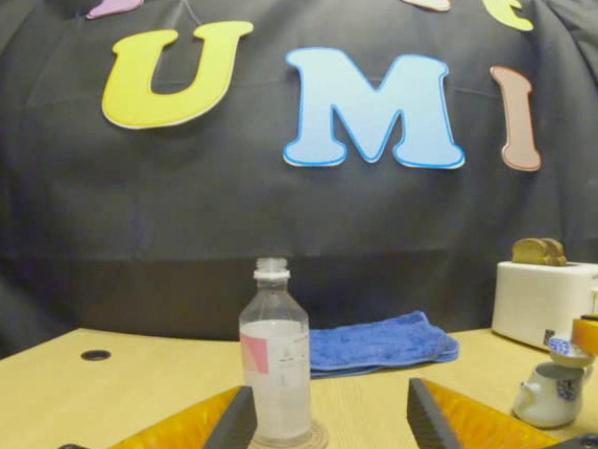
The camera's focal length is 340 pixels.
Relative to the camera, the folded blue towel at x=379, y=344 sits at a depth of 54.7 cm.
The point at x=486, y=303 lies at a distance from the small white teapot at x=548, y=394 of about 47.9 cm.
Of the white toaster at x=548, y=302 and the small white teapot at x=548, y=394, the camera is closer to the small white teapot.
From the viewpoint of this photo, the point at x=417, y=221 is 67.5 cm away.
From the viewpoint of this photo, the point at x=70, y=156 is 63.8 cm away.
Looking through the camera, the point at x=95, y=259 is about 63.1 cm away.
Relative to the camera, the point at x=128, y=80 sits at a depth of 66.1 cm.
